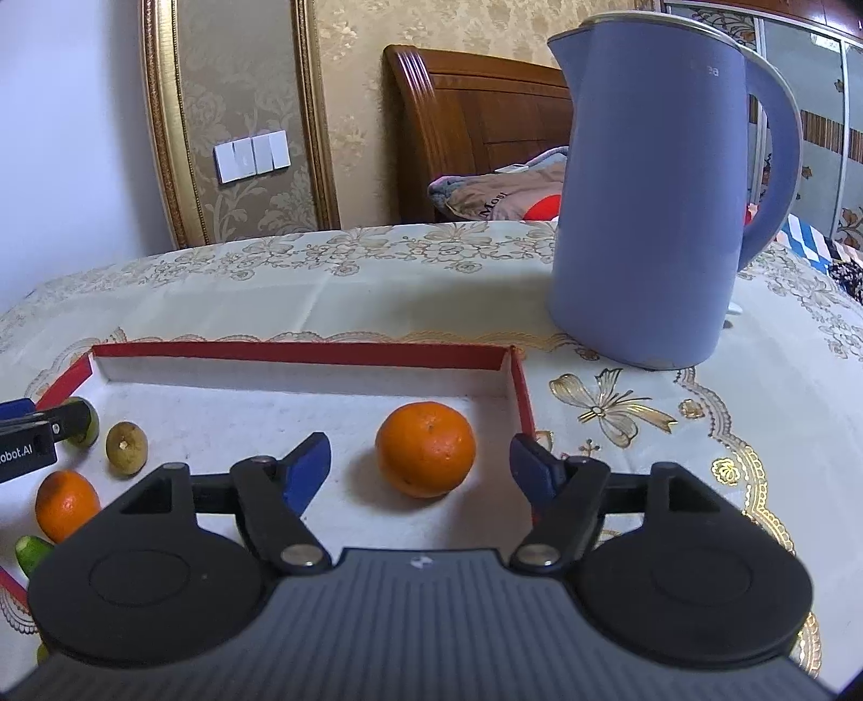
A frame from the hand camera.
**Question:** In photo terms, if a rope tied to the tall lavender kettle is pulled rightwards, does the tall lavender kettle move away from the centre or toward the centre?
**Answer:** away from the centre

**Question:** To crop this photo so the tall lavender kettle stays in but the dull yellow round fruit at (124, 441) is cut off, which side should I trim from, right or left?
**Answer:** left

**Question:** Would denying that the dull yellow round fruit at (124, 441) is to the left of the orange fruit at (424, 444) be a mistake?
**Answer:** yes

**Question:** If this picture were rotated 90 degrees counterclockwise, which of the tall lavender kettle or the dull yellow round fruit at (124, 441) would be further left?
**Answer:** the tall lavender kettle

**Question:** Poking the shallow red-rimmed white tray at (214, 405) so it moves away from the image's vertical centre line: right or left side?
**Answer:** right

